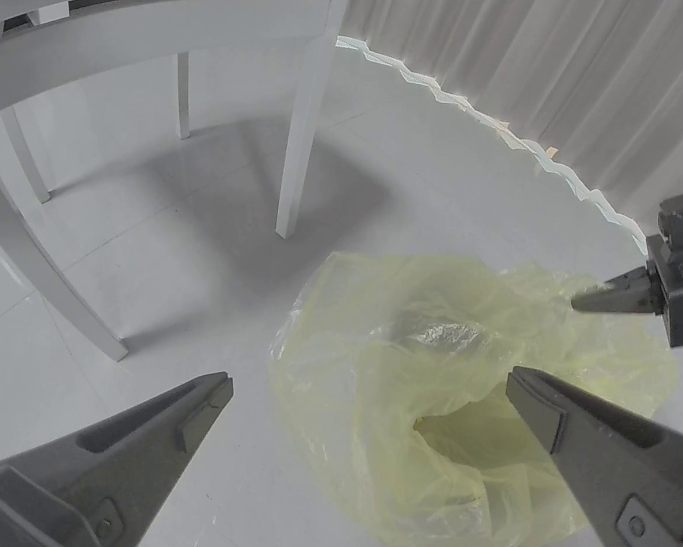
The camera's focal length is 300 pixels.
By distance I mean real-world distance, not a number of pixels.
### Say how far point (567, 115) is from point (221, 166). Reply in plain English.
That's roughly 1292 millimetres.

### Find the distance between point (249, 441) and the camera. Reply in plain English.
That's 362 millimetres.

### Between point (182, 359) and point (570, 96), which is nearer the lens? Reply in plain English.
Point (182, 359) is in front.

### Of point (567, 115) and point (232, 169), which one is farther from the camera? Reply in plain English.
The more distant is point (567, 115).

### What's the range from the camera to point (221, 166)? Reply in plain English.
598 millimetres, roughly.

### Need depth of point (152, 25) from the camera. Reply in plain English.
The depth is 140 millimetres.

